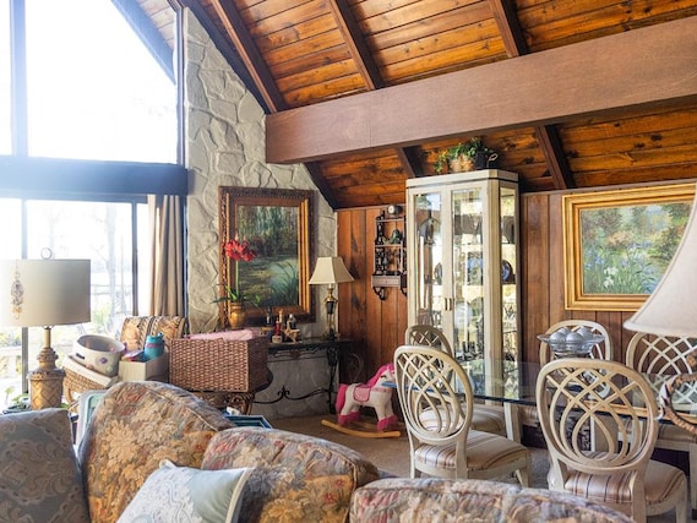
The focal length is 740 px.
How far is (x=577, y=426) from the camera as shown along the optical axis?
310 centimetres

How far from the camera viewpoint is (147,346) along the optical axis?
16.4ft

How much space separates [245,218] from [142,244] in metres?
0.91

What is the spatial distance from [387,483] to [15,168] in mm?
4575

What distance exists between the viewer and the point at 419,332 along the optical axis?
481 centimetres

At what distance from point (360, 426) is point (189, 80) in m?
3.26

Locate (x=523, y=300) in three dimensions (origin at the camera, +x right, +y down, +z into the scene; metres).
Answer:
(1.34, 0.30, 5.65)

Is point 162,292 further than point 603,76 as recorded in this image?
Yes

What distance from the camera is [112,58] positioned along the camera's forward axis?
19.5ft

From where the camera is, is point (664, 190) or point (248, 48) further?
point (248, 48)

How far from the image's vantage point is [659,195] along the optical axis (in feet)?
16.0

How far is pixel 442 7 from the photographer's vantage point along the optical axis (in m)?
4.80

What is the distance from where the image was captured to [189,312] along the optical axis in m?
6.20

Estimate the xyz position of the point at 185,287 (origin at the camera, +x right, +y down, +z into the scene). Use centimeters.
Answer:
(-138, 22, 621)

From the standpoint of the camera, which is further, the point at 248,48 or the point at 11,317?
the point at 248,48

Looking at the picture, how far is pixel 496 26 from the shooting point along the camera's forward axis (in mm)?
4606

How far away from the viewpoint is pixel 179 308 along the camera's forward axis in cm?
614

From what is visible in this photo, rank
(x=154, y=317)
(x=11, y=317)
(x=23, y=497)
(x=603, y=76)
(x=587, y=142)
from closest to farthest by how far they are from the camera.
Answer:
(x=23, y=497), (x=11, y=317), (x=603, y=76), (x=587, y=142), (x=154, y=317)

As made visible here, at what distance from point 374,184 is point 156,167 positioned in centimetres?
187

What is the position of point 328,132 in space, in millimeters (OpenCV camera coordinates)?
(-155, -1013, 5791)

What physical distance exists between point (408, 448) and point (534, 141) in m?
2.40

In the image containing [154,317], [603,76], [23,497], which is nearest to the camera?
[23,497]

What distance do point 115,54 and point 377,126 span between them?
2301 mm
